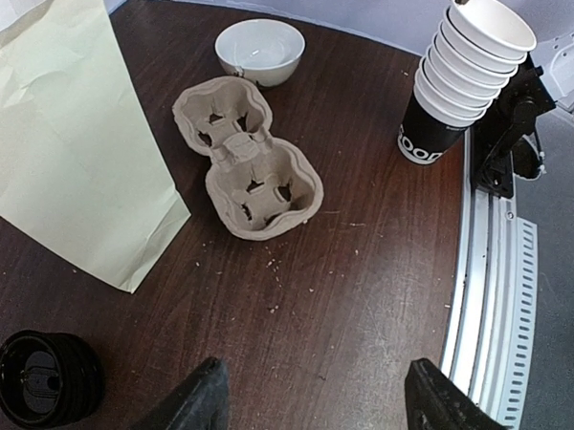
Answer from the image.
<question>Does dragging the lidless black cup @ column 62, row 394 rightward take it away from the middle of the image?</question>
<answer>no</answer>
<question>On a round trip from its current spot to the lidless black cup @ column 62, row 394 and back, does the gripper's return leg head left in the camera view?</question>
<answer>no</answer>
